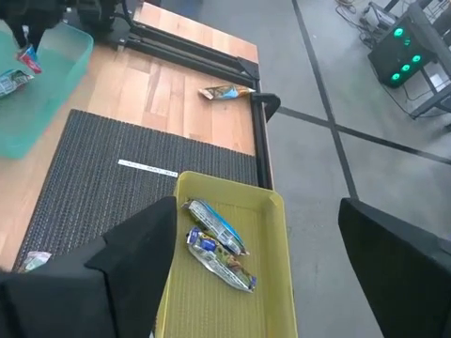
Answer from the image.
- side shift to align with the wrapper at column 206, row 248: 1.8 inches left
- the wrapper at column 206, row 248 offset above or below gripper aim (wrist camera): 8.7 inches down
- remaining stroke from the jaw tips to the wrapper at column 206, row 248: 11.4 inches
